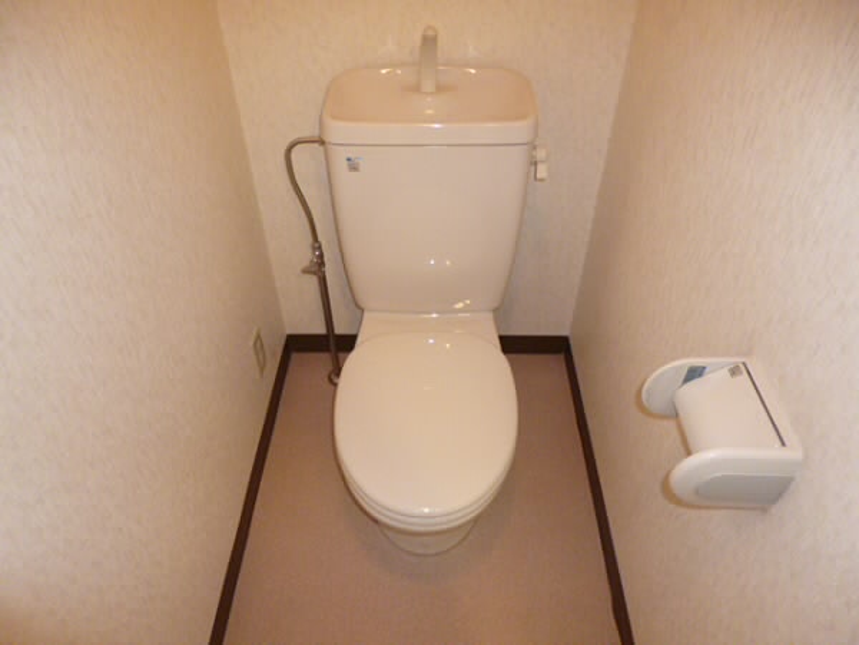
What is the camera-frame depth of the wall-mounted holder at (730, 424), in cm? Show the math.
Edges: (642, 384), (799, 472)
Real span across the view ≈ 22.6 cm
Apparent span = sqrt((799 - 642)^2 + (472 - 384)^2) = 180 px
Focal length ≈ 600 px
Depth = focal length * real span / apparent span = 600 * 22.6 / 180 = 75.3 cm
